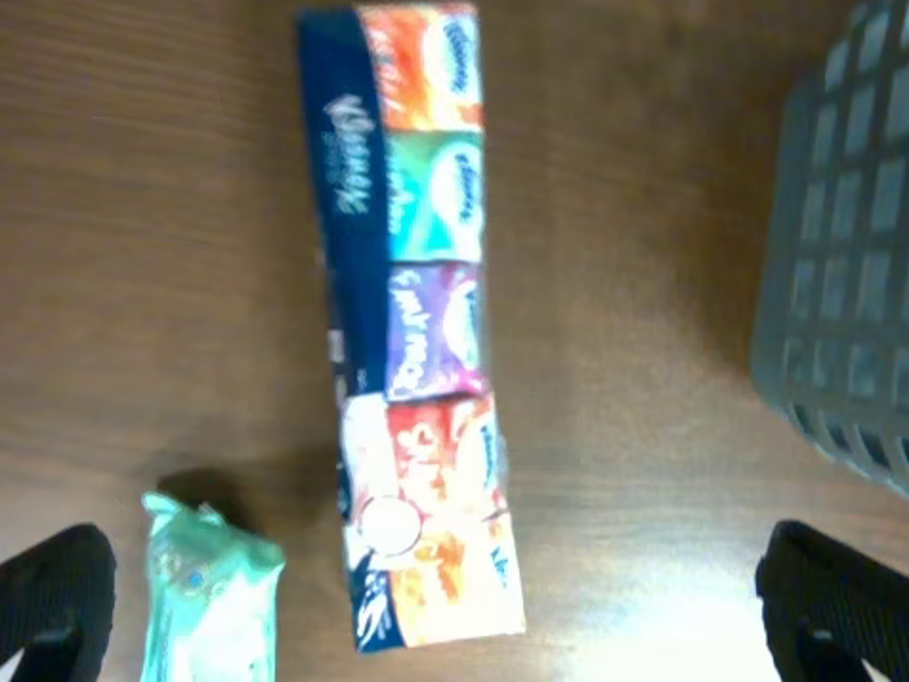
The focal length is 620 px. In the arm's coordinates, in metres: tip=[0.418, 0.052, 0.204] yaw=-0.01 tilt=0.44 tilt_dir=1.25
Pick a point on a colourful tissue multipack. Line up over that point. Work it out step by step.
Colourful tissue multipack: at (388, 52)
Spot straight below the gripper: (401, 410)
Gap right in the image: about -0.006 m
Gap up in the image: about 0.143 m
Image right, in the arm's axes = (cos(yaw), sin(yaw)) = (cos(-0.01), sin(-0.01)) = (1.000, -0.010)
Image up, in the arm's axes = (-sin(yaw), cos(yaw)) = (0.010, 1.000)
Move = gap right * image right + gap up * image up = -0.006 * (1.000, -0.010) + 0.143 * (0.010, 1.000) = (-0.005, 0.143) m
Goal = tip + move = (0.418, 0.052) + (-0.005, 0.143) = (0.413, 0.195) m
Distance to move = sqrt((-0.005)^2 + 0.143^2) = 0.143 m
Lined up to begin with (within 0.02 m)? 0.143 >= 0.02, so no
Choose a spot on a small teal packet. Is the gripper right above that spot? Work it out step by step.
Small teal packet: at (214, 566)
Spot straight below the gripper: (401, 410)
Gap right in the image: about -0.076 m
Gap up in the image: about -0.068 m
Image right, in the arm's axes = (cos(yaw), sin(yaw)) = (cos(-0.01), sin(-0.01)) = (1.000, -0.010)
Image up, in the arm's axes = (-sin(yaw), cos(yaw)) = (0.010, 1.000)
Move = gap right * image right + gap up * image up = -0.076 * (1.000, -0.010) + (-0.068) * (0.010, 1.000) = (-0.077, -0.067) m
Goal = tip + move = (0.418, 0.052) + (-0.077, -0.067) = (0.341, -0.015) m
Distance to move = sqrt((-0.077)^2 + (-0.067)^2) = 0.102 m
Lined up (within 0.02 m)? 0.102 >= 0.02, so no
